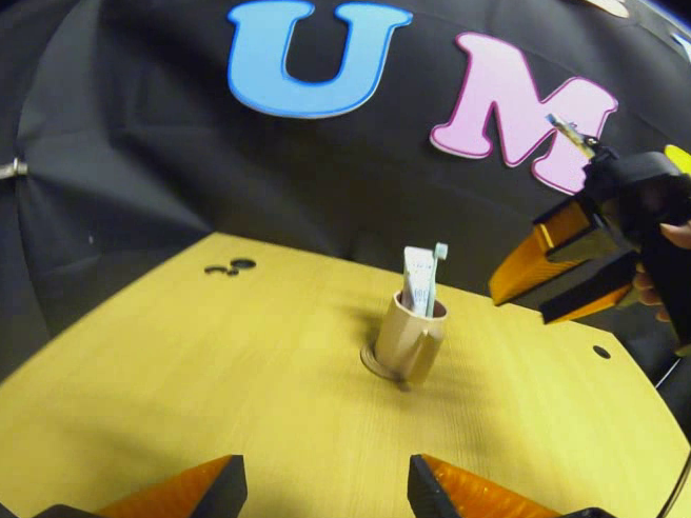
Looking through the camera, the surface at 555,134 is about 54cm away.
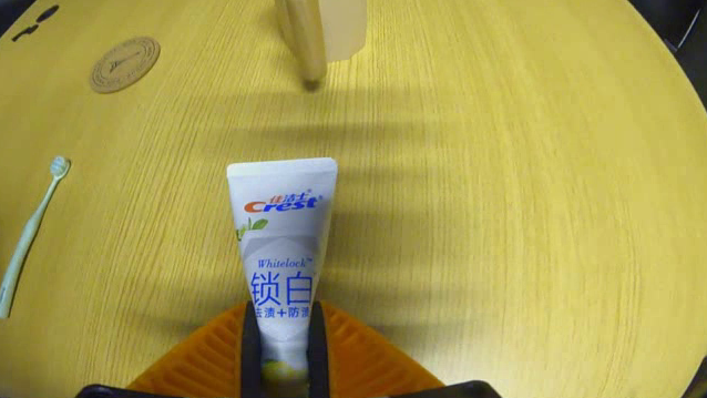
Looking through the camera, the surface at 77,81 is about 31cm away.
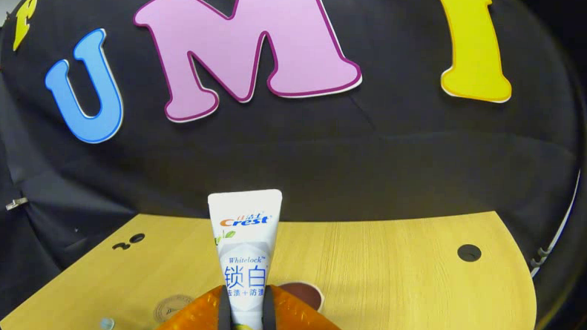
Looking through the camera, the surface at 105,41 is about 34cm away.
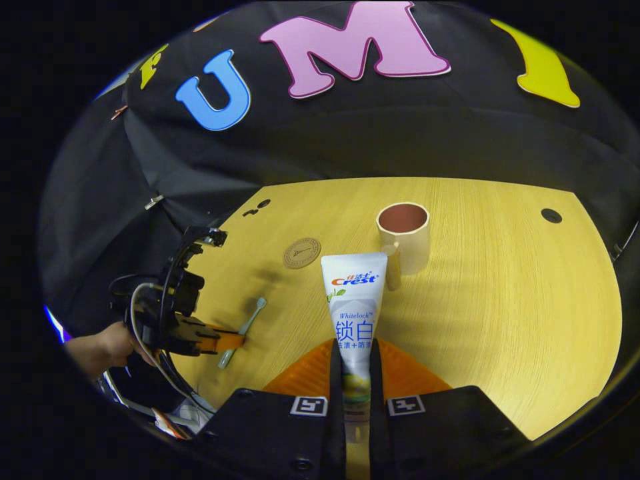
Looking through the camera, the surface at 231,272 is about 53cm away.
